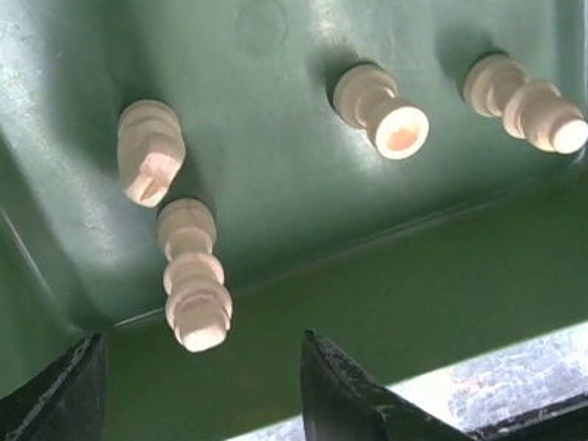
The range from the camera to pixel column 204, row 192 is 7.5 inches.
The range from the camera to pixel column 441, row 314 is 7.0 inches.
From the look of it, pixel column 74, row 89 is 6.5 inches from the camera.
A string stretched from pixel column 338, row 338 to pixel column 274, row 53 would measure 3.1 inches.
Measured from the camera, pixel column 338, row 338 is 7.1 inches away.
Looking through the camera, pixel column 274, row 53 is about 6.9 inches away.
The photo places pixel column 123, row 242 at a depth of 7.5 inches.
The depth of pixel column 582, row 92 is 7.9 inches.
